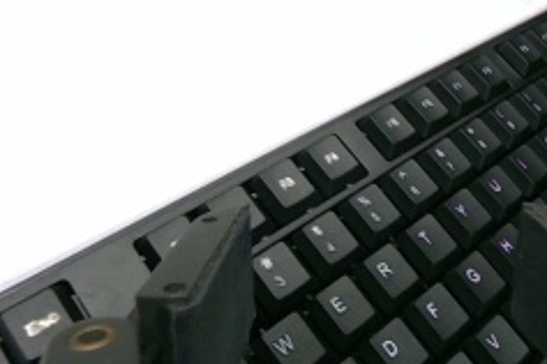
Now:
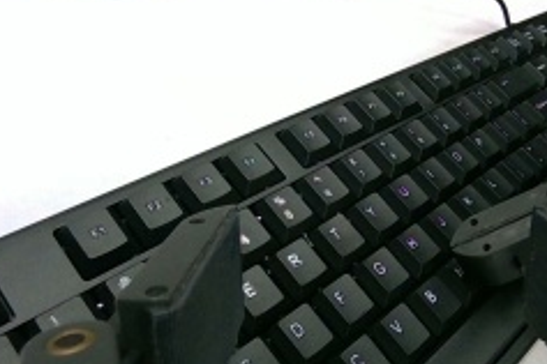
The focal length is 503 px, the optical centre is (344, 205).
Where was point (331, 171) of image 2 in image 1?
[417, 165]
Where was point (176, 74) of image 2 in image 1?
[243, 52]
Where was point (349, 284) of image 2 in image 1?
[442, 295]
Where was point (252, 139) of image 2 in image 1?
[331, 130]
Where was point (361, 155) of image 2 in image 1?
[448, 145]
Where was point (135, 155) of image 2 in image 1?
[206, 146]
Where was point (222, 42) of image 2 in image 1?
[289, 13]
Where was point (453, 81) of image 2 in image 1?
[543, 53]
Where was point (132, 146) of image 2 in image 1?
[203, 136]
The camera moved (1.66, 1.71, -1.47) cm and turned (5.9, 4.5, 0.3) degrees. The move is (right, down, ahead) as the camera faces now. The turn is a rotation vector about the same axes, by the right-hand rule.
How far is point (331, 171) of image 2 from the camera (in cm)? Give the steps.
Same point in image 1: (417, 165)
Lens distortion: small
Corrected for the turn = (417, 165) rotated by (-5.9, -4.5, -0.3) degrees = (377, 217)
Shift in x = 377 - 331 = 46 px
Pixels from centre = 377 - 344 = 33 px
Depth = (focal length * move right - pixels from centre * move ahead) / shift = (503 * 1.66 - 33 * (-1.47)) / 46 = (834.98 - (-48.51)) / 46 = 883.49 / 46 = 19.2 cm
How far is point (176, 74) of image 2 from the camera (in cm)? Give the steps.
Same point in image 1: (243, 52)
Lens distortion: small
Corrected for the turn = (243, 52) rotated by (-5.9, -4.5, -0.3) degrees = (204, 105)
Shift in y = 105 - 74 = 31 px
Pixels from centre = 105 - 205 = -100 px
Depth = (focal length * move down - pixels from centre * move ahead) / shift = (503 * 1.71 - (-100) * (-1.47)) / 31 = (860.13 - 147) / 31 = 713.13 / 31 = 23.0 cm
